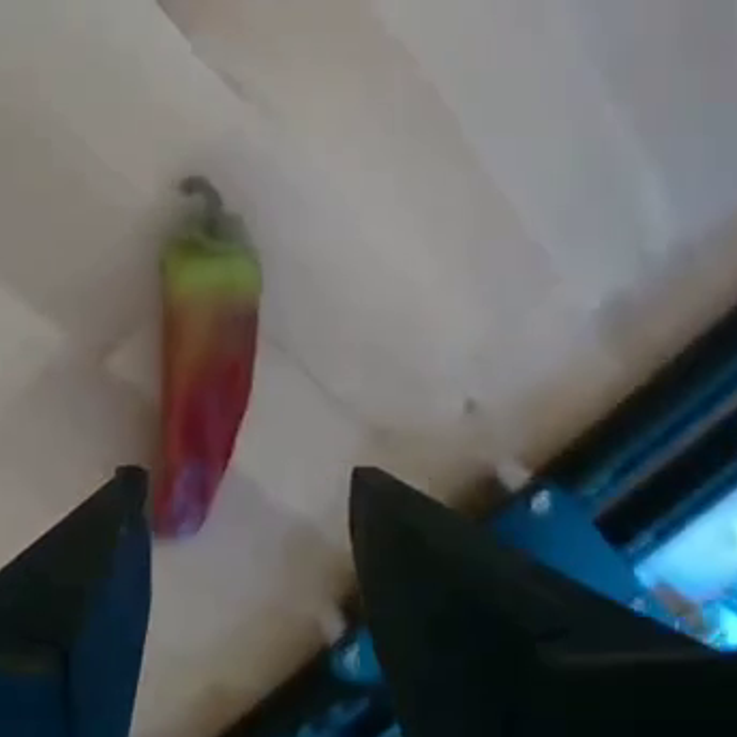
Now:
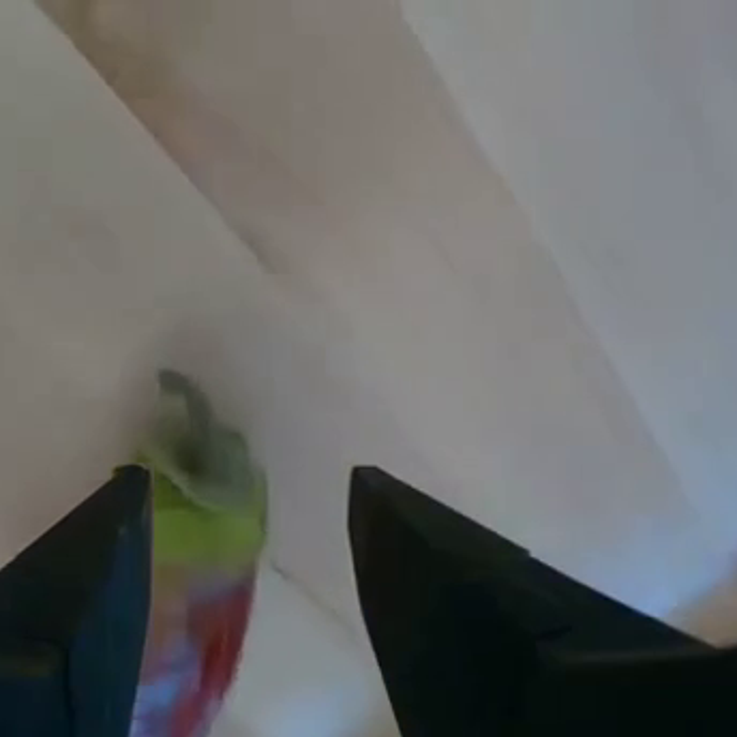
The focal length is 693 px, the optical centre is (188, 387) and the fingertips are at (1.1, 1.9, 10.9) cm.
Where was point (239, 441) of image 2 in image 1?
[241, 222]
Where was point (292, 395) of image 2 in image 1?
[273, 192]
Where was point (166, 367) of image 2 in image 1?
[184, 177]
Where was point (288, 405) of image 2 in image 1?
[271, 200]
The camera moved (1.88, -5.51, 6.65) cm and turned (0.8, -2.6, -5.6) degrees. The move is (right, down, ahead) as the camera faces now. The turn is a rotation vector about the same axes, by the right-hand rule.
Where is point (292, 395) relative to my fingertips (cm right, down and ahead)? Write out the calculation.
Same point in image 1: (273, 192)
Lens distortion: small
With the camera's turn undone = (273, 192) rotated by (-0.8, 2.6, 5.6) degrees = (323, 212)
Parallax in y = 212 - 395 = -183 px
Pixels from centre = 212 - 387 = -175 px
Depth = (focal length * move down - pixels from centre * move ahead) / parallax = (693 * (-5.51) - (-175) * 6.65) / (-183) = (-3818.43 - (-1163.75)) / (-183) = -2654.68 / (-183) = 14.5 cm
Right of the camera = (x - centre x) * depth / focal length = (292 - 188) * 14.5 / 693 = 2.2 cm
Down from the camera = (y - centre y) * depth / focal length = (395 - 387) * 14.5 / 693 = 0.2 cm
From the fingertips = (right, down, depth) - fingertips = (2.2, 0.2, 14.5) - (1.1, 1.9, 10.9) = (1.1, -1.7, 3.6) cm
Between the fingers? no
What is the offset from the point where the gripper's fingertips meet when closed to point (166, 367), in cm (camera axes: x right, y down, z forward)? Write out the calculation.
Same point in image 1: (184, 177)
Lens distortion: small
With the camera's turn undone = (184, 177) rotated by (-0.8, 2.6, 5.6) degrees = (235, 189)
Parallax in y = 189 - 367 = -178 px
Pixels from centre = 189 - 387 = -198 px
Depth = (focal length * move down - pixels from centre * move ahead) / parallax = (693 * (-5.51) - (-198) * 6.65) / (-178) = (-3818.43 - (-1316.7)) / (-178) = -2501.73 / (-178) = 14.1 cm
Right of the camera = (x - centre x) * depth / focal length = (166 - 188) * 14.1 / 693 = -0.4 cm
Down from the camera = (y - centre y) * depth / focal length = (367 - 387) * 14.1 / 693 = -0.4 cm
From the fingertips = (right, down, depth) - fingertips = (-0.4, -0.4, 14.1) - (1.1, 1.9, 10.9) = (-1.5, -2.3, 3.2) cm
Between the fingers? no
